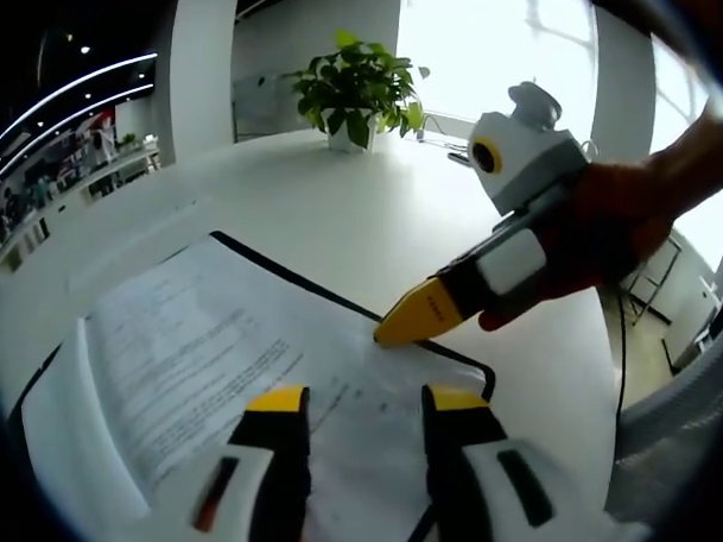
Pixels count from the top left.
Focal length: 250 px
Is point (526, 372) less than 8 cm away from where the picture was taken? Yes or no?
no

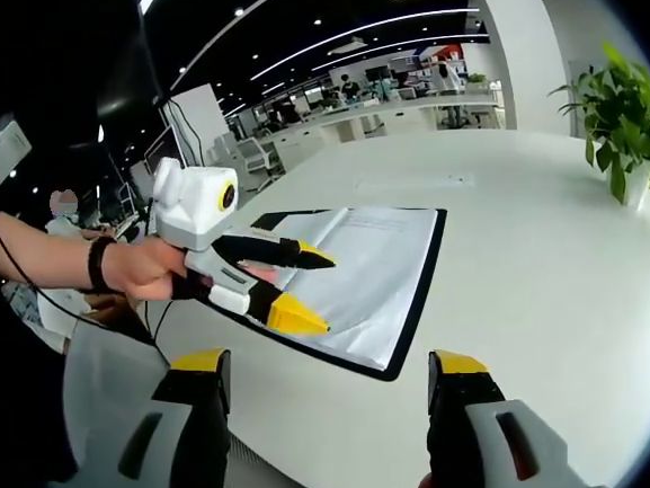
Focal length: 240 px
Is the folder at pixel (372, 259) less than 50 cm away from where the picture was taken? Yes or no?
yes

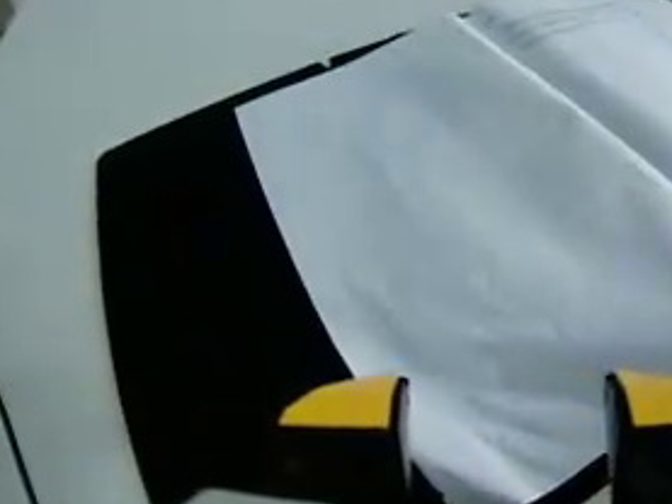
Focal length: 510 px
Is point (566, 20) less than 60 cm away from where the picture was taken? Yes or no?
yes

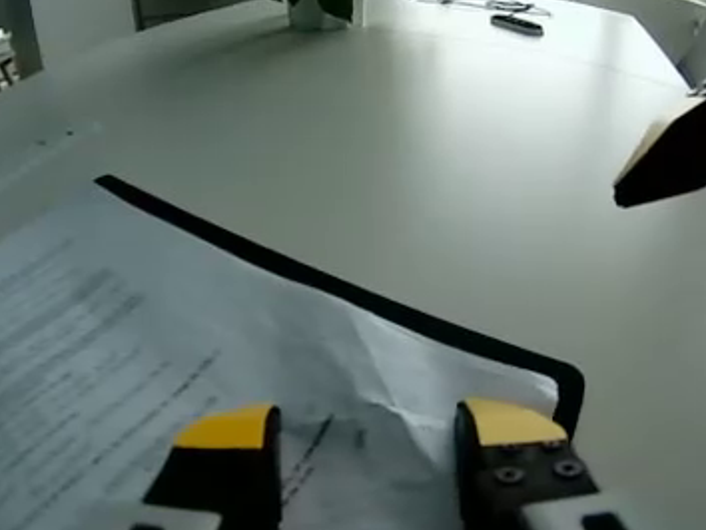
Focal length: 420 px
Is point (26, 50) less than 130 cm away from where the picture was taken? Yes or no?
no

